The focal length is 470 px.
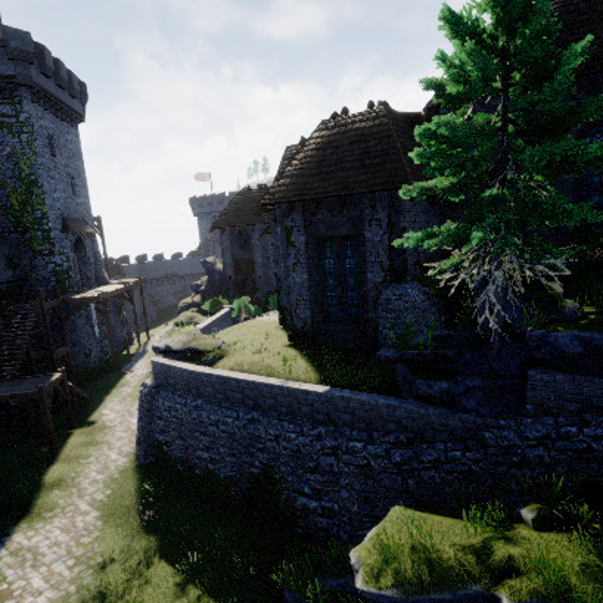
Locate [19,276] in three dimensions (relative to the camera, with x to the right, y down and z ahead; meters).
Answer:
(-19.04, -1.57, 34.45)

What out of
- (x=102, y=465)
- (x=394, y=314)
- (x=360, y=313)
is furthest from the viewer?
(x=102, y=465)

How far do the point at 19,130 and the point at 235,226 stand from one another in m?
16.2

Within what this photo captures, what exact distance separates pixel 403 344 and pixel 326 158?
29.6ft

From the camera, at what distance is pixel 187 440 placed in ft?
57.6

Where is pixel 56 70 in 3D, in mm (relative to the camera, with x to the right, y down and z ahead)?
(-17816, -16922, 37914)

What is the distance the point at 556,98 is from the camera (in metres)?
9.08

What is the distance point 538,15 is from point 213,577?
15.7m

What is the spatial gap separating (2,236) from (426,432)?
3385 centimetres

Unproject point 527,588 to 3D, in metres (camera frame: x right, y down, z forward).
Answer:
(3.62, 4.62, 6.98)

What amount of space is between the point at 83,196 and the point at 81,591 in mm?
35751

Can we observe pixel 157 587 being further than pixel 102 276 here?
No

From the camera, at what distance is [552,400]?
9683mm

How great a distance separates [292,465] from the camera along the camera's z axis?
46.4ft

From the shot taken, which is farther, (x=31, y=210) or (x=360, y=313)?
(x=31, y=210)

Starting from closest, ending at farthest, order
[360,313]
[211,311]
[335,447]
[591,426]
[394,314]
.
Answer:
[591,426] → [335,447] → [394,314] → [360,313] → [211,311]

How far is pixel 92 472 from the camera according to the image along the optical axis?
20686 millimetres

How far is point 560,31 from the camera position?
15645 mm

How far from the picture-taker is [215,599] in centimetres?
1254

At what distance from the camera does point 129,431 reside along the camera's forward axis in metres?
24.5

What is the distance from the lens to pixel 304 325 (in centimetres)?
1974

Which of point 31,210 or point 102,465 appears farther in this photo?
point 31,210

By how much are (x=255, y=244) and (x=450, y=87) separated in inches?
1277
